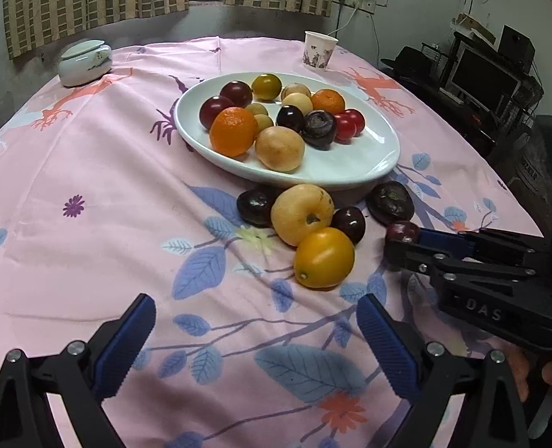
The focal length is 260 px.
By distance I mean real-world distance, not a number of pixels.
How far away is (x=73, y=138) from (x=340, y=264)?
339 mm

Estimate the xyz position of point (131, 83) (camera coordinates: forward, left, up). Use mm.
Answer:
(354, 254, 256)

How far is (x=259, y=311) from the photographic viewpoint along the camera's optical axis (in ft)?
0.50

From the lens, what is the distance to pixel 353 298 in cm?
16.7

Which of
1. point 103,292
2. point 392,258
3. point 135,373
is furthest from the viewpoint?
point 392,258

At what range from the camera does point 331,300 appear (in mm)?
163

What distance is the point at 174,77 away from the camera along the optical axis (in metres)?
0.35

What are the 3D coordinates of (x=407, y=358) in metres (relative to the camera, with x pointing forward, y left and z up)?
(0.069, -0.045, -0.045)

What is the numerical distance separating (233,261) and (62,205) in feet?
0.57

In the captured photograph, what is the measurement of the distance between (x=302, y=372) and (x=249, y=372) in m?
0.03

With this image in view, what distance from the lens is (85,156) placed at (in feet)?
0.72

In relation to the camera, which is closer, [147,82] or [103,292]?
[103,292]

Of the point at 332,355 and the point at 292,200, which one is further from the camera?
the point at 292,200

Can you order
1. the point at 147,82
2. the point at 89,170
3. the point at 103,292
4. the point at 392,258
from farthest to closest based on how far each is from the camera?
the point at 147,82 > the point at 89,170 > the point at 392,258 > the point at 103,292

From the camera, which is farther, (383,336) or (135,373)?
(135,373)

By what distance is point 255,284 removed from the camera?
16.3cm

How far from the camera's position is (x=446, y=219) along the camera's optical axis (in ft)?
0.78

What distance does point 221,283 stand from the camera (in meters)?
0.16

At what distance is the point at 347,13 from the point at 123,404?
58.96 inches

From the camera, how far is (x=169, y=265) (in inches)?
6.36

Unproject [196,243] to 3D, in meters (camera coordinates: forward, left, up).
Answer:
(0.177, 0.057, -0.014)

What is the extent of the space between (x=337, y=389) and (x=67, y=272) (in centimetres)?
20.2

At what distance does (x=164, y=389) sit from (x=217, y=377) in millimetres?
32
